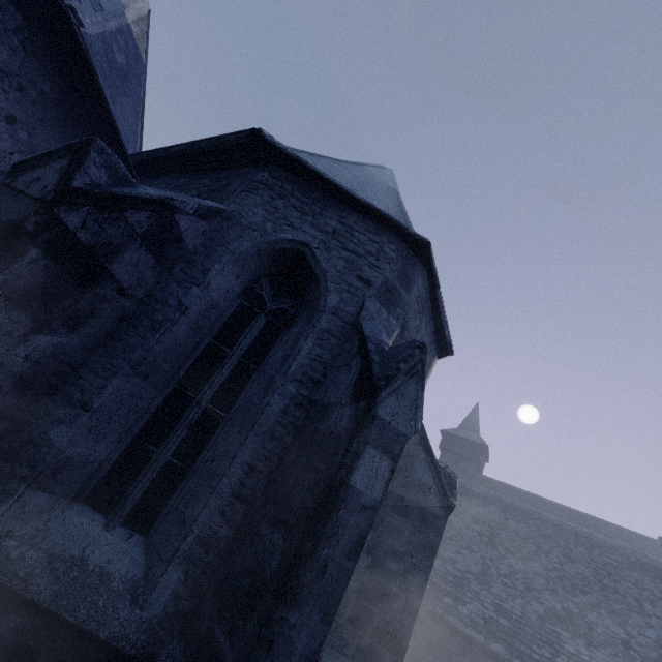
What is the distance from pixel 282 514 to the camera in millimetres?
2723

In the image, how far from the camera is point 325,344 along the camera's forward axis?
389 centimetres

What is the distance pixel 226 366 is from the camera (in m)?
4.01

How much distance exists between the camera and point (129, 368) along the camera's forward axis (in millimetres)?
3316

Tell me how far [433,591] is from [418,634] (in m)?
1.46

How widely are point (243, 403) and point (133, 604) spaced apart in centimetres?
186

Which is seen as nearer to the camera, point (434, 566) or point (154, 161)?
point (154, 161)

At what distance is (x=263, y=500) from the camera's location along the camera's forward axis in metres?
3.05

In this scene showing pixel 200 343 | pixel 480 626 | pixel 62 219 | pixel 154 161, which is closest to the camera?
pixel 62 219

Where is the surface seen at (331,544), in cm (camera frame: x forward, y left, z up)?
(245, 0, -158)

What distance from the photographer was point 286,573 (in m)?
2.30

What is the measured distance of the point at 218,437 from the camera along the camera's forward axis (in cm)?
362

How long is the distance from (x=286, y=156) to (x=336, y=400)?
352 centimetres

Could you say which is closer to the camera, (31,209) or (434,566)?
(31,209)

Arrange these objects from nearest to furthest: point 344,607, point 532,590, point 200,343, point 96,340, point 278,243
point 96,340, point 200,343, point 278,243, point 344,607, point 532,590

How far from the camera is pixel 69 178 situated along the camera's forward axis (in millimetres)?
2520

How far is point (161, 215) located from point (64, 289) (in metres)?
1.13

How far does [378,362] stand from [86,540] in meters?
3.07

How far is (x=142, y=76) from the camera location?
7.89m

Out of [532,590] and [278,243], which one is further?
[532,590]

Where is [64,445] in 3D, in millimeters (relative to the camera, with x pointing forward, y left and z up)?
(2971, 2390, -1026)

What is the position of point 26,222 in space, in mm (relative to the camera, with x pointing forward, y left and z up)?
(2395, 2204, 782)

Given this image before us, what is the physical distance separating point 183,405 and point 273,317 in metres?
1.52
